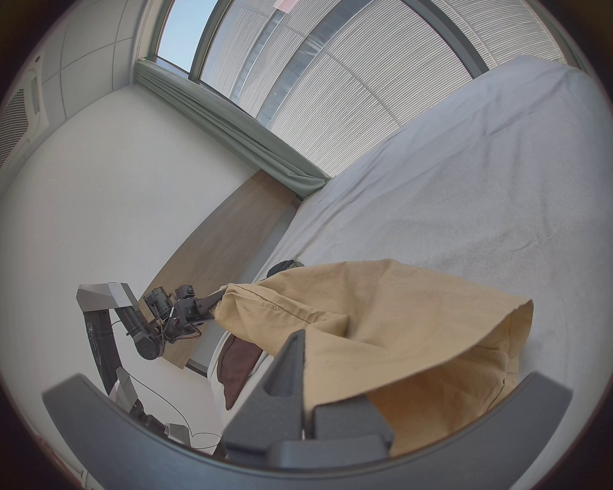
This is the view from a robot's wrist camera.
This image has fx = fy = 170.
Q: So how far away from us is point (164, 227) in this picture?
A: around 825 mm
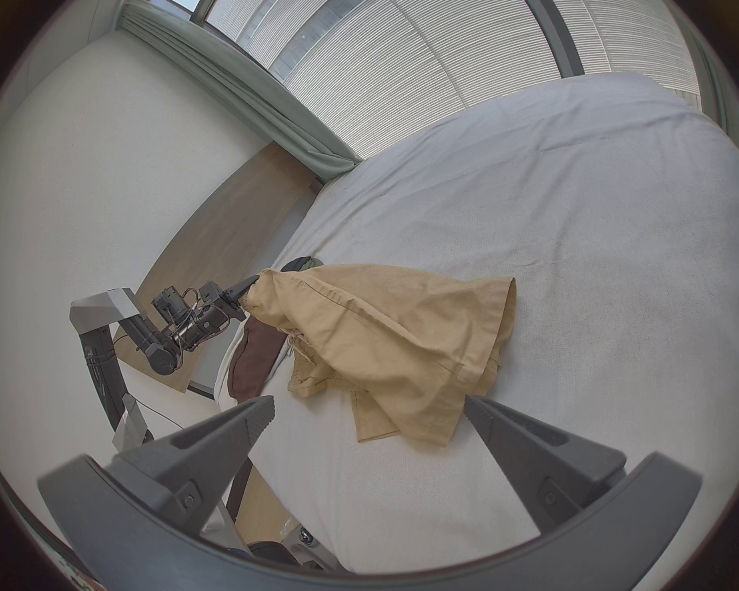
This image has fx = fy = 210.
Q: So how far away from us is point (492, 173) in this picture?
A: around 368 mm
